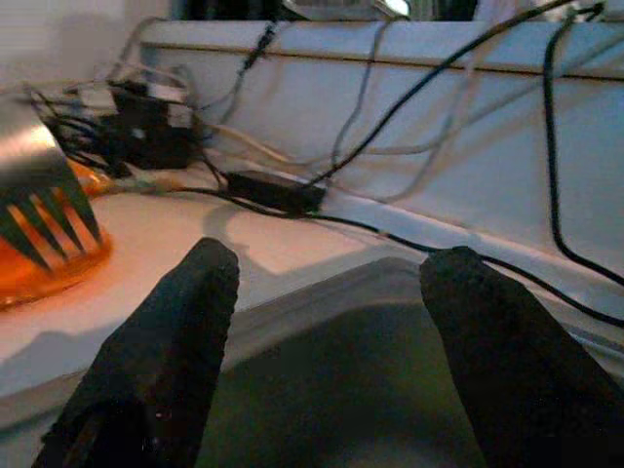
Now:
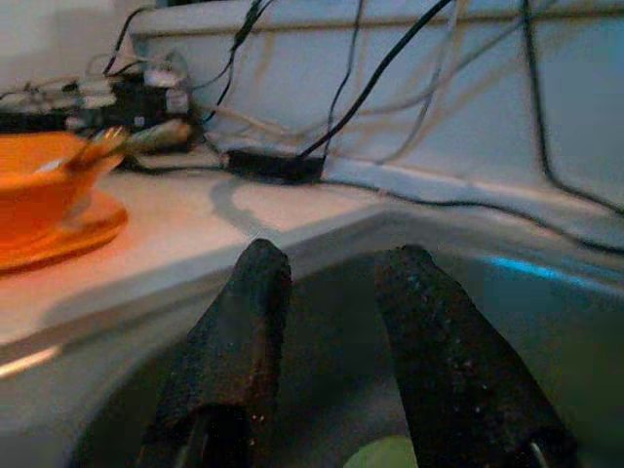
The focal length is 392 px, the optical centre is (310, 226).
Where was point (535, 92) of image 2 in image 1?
[552, 154]
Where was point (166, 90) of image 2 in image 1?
[169, 104]
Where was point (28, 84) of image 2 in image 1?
[26, 85]
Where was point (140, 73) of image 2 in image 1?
[144, 84]
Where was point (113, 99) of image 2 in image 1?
[113, 109]
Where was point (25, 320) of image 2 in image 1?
out of view
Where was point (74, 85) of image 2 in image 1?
[74, 90]
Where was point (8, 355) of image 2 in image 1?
out of view
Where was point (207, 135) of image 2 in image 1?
[207, 152]
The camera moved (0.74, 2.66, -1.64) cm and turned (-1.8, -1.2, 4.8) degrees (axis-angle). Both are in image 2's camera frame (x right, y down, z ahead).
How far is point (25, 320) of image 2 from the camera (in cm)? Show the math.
In image 1: out of view, so can't triangulate
Depth by eye ≈ 20.0 cm
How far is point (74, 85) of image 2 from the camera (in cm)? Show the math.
In image 1: (74, 90)
Lens distortion: small
Without the rotation = (74, 90) rotated by (1.8, 1.2, -4.8) degrees = (72, 98)
Shift in y = 98 - 85 = 13 px
Pixels from centre = 98 - 226 = -128 px
Depth = (focal length * move down - pixels from centre * move ahead) / shift = (392 * 2.66 - (-128) * (-1.64)) / 13 = (1042.72 - 209.92) / 13 = 832.8 / 13 = 64.1 cm
